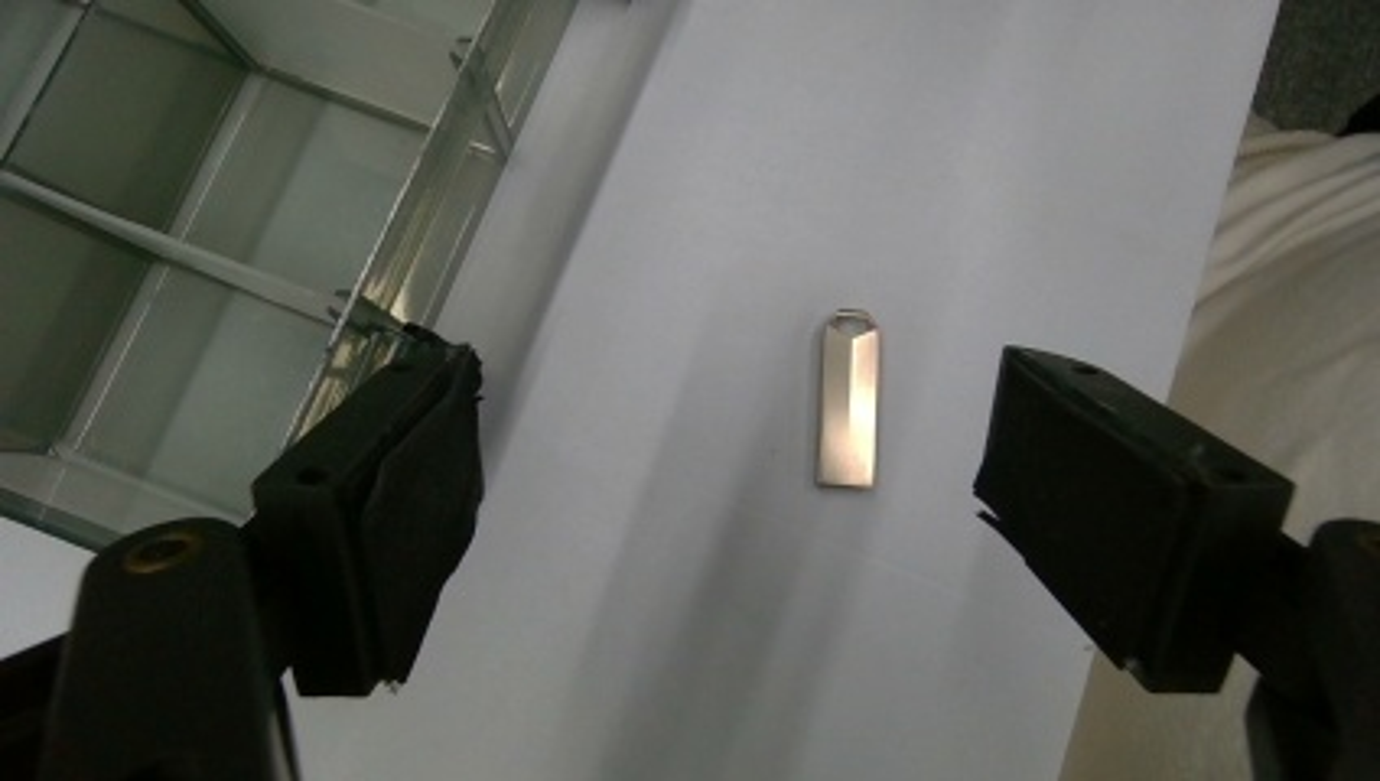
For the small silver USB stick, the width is 0.013 meters.
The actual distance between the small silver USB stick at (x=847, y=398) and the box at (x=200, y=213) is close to 0.150 meters.
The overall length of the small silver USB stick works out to 0.038 meters.
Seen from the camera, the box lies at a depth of 0.157 meters.
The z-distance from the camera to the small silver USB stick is 0.153 meters.
